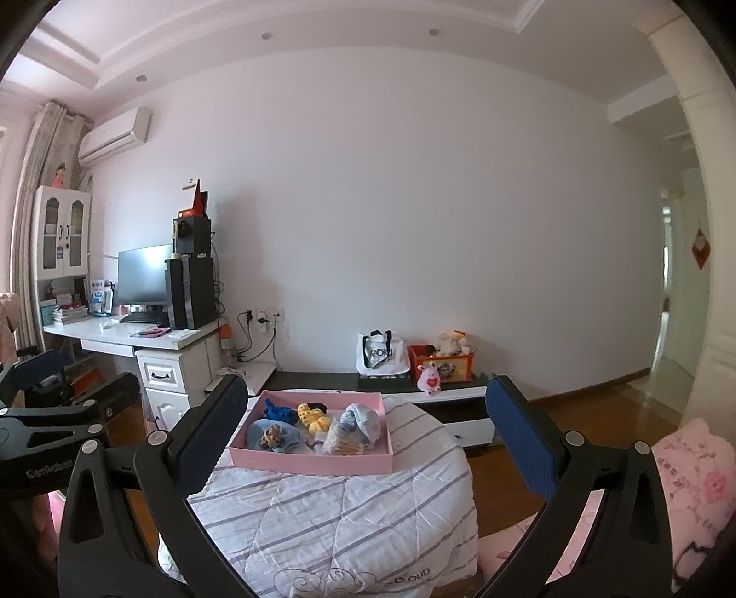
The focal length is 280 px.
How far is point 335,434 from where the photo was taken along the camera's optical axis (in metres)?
0.443

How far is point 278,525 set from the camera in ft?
0.933

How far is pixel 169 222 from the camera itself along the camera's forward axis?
59.57 inches

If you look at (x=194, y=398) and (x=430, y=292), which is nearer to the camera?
(x=194, y=398)

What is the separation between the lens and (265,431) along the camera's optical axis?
1.488 feet

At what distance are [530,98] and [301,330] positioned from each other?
2.341 m

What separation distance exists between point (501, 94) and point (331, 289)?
1828 mm

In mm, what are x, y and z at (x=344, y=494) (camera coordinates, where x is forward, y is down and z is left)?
(361, 308, 30)

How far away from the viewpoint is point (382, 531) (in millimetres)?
283

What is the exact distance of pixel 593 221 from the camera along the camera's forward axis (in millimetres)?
1555

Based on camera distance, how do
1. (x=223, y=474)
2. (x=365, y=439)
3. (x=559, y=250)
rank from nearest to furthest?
(x=223, y=474) < (x=365, y=439) < (x=559, y=250)

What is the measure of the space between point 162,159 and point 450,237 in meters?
2.058

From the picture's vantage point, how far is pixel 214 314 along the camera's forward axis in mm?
1473

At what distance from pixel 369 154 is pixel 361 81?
1.884ft

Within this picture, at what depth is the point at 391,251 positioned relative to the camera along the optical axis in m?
1.567

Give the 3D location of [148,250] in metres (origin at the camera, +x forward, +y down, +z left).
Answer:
(1.362, -0.281, 1.335)

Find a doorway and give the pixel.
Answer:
[671, 299]

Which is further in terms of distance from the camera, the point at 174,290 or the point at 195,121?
the point at 195,121
